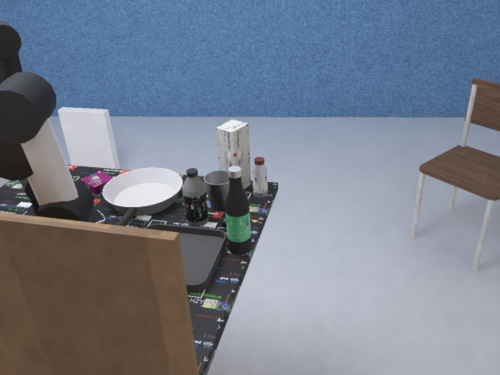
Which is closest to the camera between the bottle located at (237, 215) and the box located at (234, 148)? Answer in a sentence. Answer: Out of the bottle located at (237, 215) and the box located at (234, 148), closest to the camera is the bottle.
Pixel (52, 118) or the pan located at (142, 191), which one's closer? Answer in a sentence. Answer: Comparing the pan located at (142, 191) with pixel (52, 118), the nearer to the camera is the pan located at (142, 191).
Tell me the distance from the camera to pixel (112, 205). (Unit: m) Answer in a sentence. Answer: Relative to the camera, pixel (112, 205) sits at a depth of 1.41 m.
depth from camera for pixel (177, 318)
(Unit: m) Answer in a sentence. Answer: In this image, the depth of pixel (177, 318) is roughly 0.78 m.
